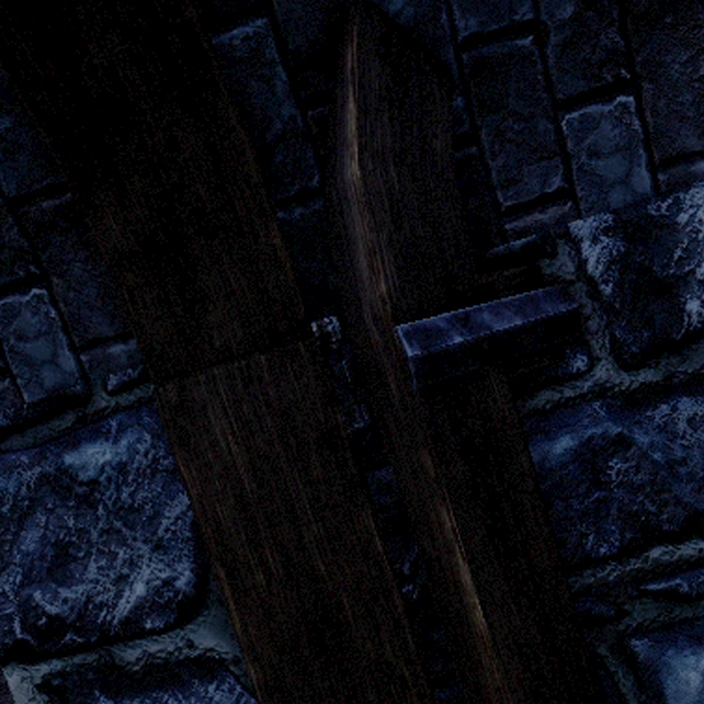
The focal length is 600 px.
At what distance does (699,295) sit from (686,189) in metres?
0.23

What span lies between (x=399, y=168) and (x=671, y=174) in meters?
0.59

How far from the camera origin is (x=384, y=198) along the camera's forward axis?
3.92 feet

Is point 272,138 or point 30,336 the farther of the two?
point 30,336

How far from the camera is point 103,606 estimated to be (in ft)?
4.73

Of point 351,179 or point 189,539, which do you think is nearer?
point 351,179

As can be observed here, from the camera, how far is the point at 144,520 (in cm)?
143

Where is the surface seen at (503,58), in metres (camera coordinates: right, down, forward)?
(0.32, -0.59, 1.30)

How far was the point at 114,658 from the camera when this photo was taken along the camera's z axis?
4.70 ft

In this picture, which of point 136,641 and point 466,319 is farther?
point 136,641

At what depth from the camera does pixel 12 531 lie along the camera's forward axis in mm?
1478

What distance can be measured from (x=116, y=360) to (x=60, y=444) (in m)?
0.25

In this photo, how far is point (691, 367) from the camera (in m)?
1.27

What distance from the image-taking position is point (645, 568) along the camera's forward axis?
4.14 ft

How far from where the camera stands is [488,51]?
129 centimetres

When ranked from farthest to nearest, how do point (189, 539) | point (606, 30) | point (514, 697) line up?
1. point (189, 539)
2. point (606, 30)
3. point (514, 697)

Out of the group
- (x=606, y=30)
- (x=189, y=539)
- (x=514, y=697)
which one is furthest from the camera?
(x=189, y=539)

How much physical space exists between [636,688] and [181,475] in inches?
46.2

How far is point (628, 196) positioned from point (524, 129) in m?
0.27

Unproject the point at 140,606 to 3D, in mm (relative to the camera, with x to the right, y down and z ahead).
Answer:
(-515, 628, 1428)

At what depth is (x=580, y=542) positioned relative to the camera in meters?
1.29

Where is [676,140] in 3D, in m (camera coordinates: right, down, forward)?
(0.69, -0.44, 1.28)

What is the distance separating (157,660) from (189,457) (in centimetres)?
52
